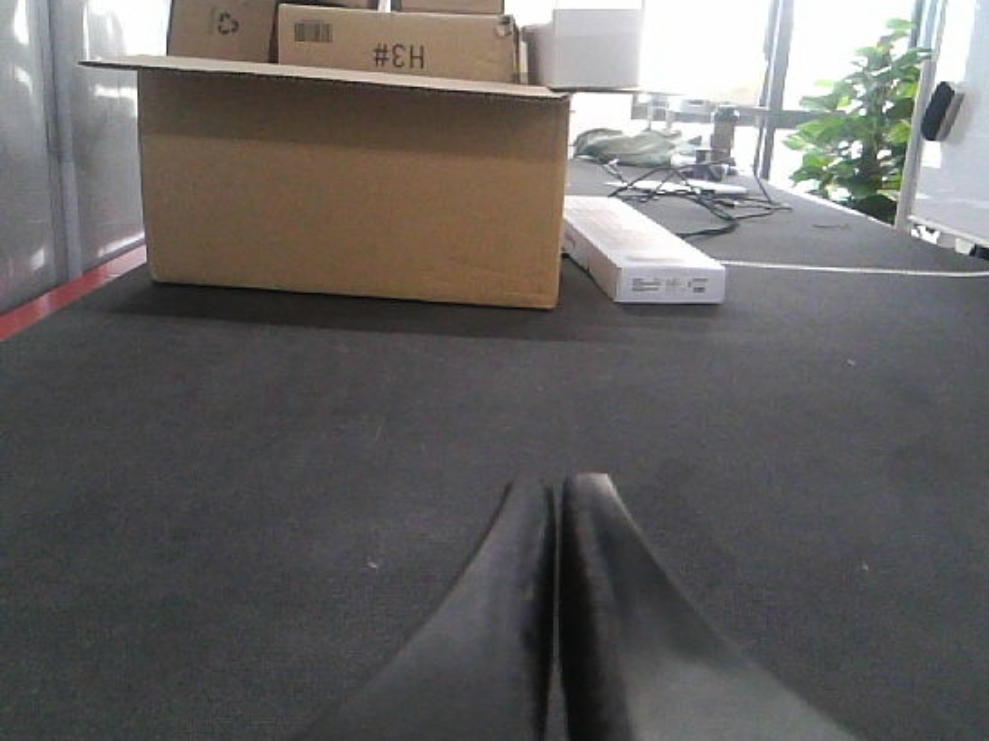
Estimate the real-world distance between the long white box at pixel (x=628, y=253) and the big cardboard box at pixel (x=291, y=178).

416 millimeters

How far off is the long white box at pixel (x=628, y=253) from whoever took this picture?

1123 millimeters

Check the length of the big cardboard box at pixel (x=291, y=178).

441 millimeters

